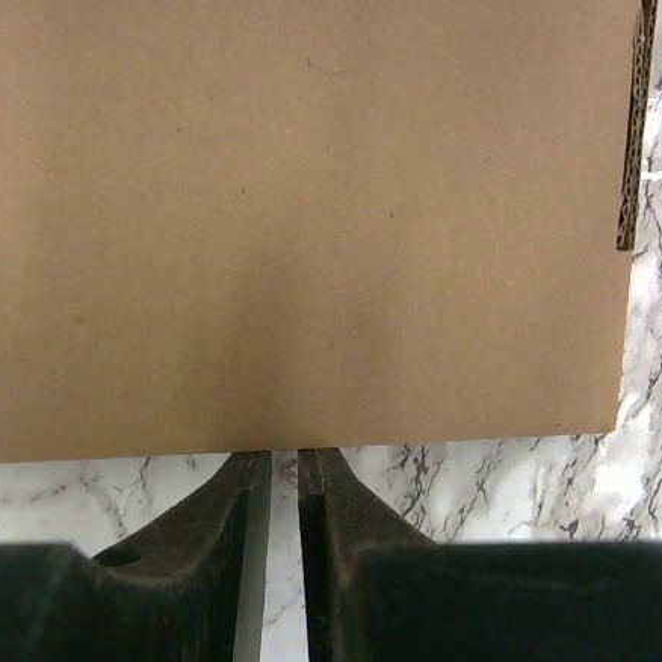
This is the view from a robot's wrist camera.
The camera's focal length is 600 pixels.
<question>left or right of the jaws: the box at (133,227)</question>
<answer>Left</answer>
<question>how much further does the gripper need to advance to be level with the box</question>
<answer>1.1 centimeters</answer>
